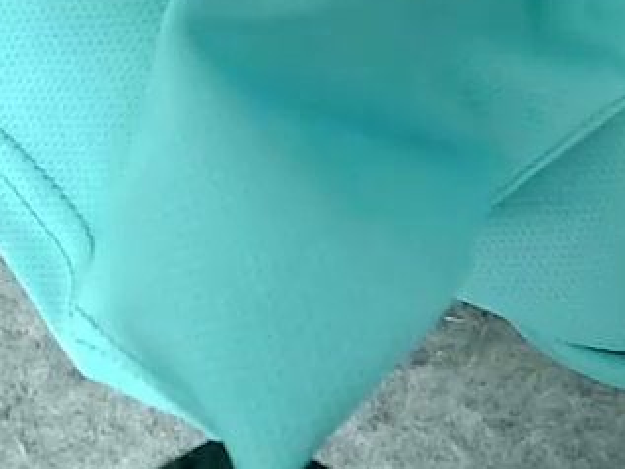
1. please estimate depth for pixel <42, 24>
~16.2 cm.
2. Need the farther of pixel <596, 324> and pixel <263, 418> from the camera.
Pixel <596, 324>.
3. For this image, determine the depth of pixel <107, 69>.
~16.4 cm.
4. What distance is pixel <564, 8> from the camera at?
~15.1 cm.
5. camera to pixel <12, 280> distance pls
~18.4 cm.
6. Taking 30 cm as the threshold, is pixel <468, 168> beyond it from the camera? Reply YES or NO.
NO.
7. Using depth, how far is pixel <468, 168> from pixel <564, 8>?
~3.0 cm.
8. From pixel <263, 418>, how far is pixel <42, 24>?
~8.3 cm.
